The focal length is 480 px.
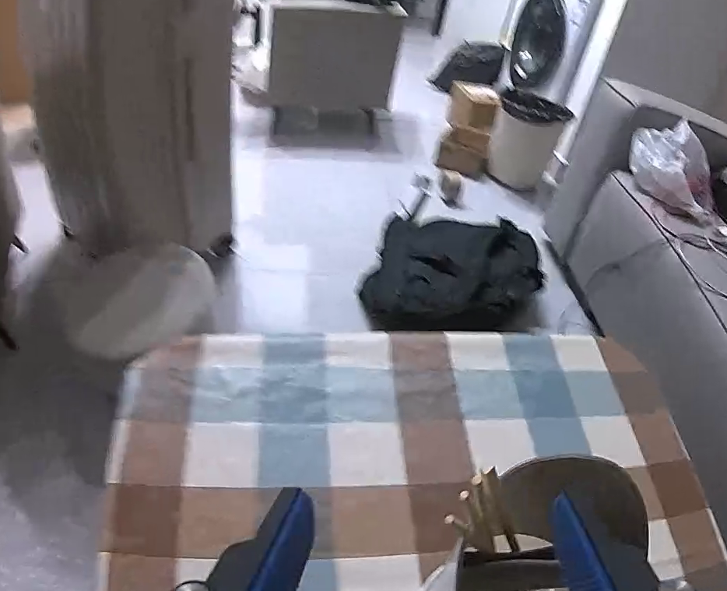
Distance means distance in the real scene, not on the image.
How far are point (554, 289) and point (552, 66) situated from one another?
39.08 inches

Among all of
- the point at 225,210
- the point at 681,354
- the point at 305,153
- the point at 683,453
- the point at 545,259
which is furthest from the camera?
the point at 305,153

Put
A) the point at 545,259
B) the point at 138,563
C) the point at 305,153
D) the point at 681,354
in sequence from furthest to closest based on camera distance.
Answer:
the point at 305,153 → the point at 545,259 → the point at 681,354 → the point at 138,563

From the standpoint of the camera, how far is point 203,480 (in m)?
0.367

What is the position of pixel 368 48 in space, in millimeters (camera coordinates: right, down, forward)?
(-10, -824, 1446)

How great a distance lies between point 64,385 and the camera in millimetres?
803

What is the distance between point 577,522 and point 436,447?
33.2 centimetres

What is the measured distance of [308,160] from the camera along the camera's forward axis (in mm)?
1519

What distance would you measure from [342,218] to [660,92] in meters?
1.206

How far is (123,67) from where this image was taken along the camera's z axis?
2.110ft

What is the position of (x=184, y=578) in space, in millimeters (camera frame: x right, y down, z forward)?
(-146, 207, 303)

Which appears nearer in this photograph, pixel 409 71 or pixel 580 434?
pixel 580 434

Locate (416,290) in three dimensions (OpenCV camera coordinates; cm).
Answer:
(10.6, -1.0, 96.0)

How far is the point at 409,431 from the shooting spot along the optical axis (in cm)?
42.1

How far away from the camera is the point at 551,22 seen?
1.565m

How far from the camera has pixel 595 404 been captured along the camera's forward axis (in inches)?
18.25

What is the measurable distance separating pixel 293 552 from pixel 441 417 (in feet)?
1.173

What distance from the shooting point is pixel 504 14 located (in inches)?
93.88

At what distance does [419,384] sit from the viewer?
463mm

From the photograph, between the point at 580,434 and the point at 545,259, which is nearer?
the point at 580,434

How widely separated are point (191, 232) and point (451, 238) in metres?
0.586

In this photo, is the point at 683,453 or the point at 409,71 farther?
the point at 409,71

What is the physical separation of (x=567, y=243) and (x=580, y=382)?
77.4cm
